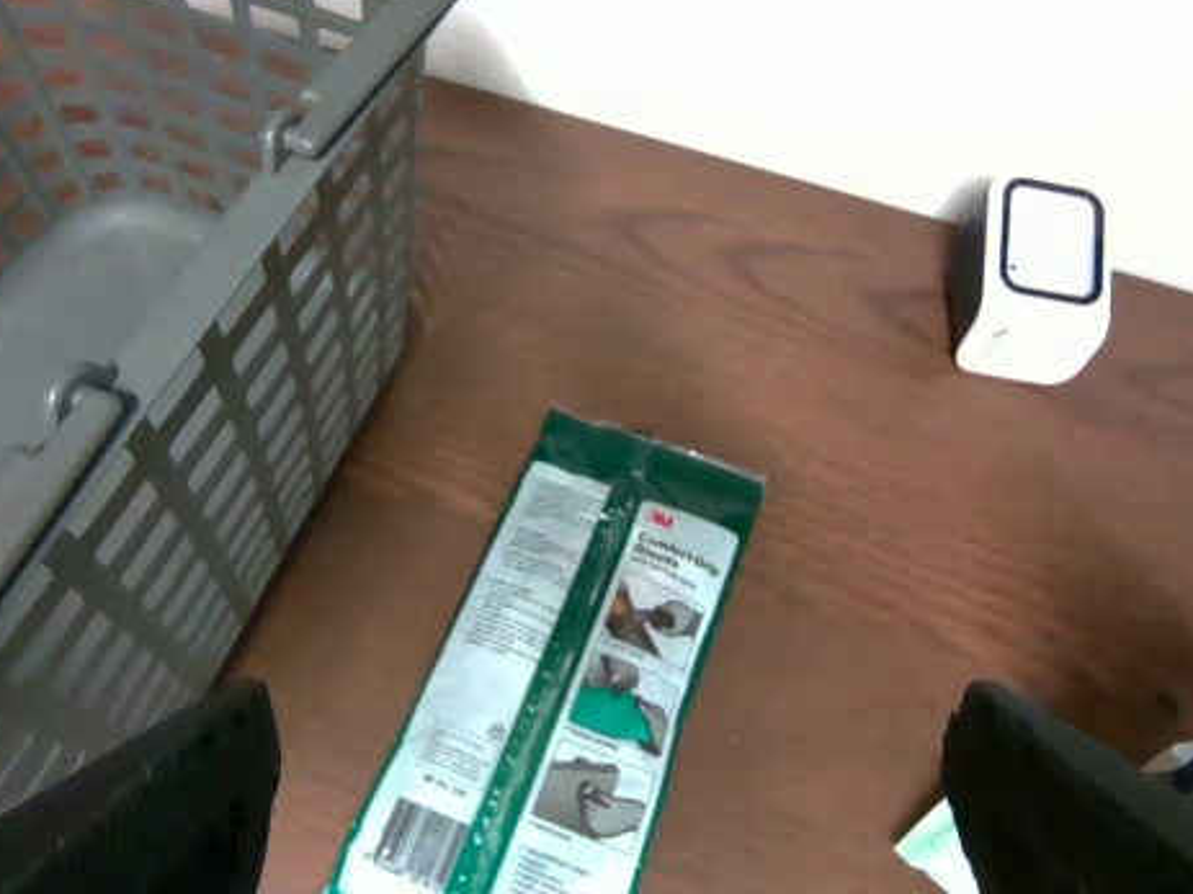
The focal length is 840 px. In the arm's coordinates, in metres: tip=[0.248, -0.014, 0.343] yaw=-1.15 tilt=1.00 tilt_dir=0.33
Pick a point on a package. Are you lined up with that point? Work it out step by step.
Package: at (524, 781)
Spot straight below the gripper: (488, 879)
Gap right in the image ≈ 0.013 m
Gap up in the image ≈ 0.042 m
Image right, in the arm's axes = (cos(yaw), sin(yaw)) = (cos(-1.15), sin(-1.15)) = (0.408, -0.913)
Image up, in the arm's axes = (-sin(yaw), cos(yaw)) = (0.913, 0.408)
Move = gap right × image right + gap up × image up = 0.013 × (0.408, -0.913) + 0.042 × (0.913, 0.408) = (0.044, 0.005) m
Target = tip + move = (0.248, -0.014) + (0.044, 0.005) = (0.292, -0.009) m
Distance to move = √(0.044² + 0.005²) = 0.044 m
Lined up (within 0.02 m)? 0.044 ≥ 0.02, so no
